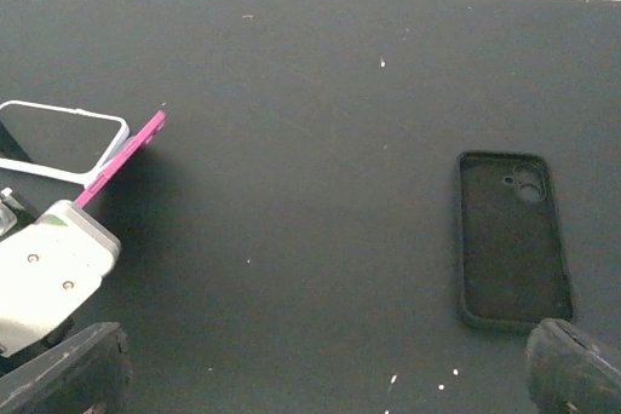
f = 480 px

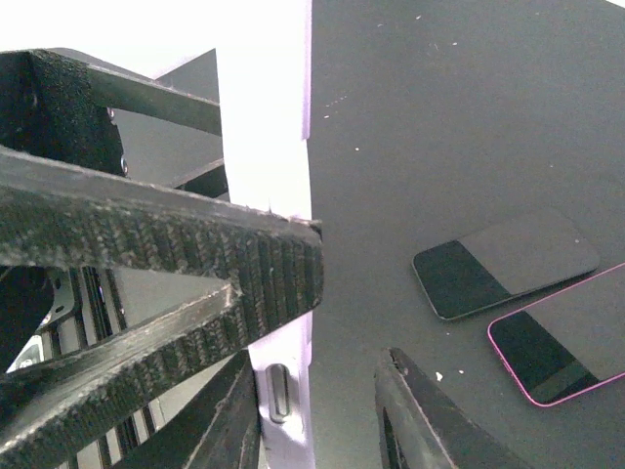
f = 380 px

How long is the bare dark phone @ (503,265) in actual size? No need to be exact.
roughly 14 centimeters

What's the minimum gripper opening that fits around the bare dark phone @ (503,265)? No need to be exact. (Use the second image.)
roughly 7 centimeters

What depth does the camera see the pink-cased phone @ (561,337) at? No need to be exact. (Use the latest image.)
roughly 30 centimeters

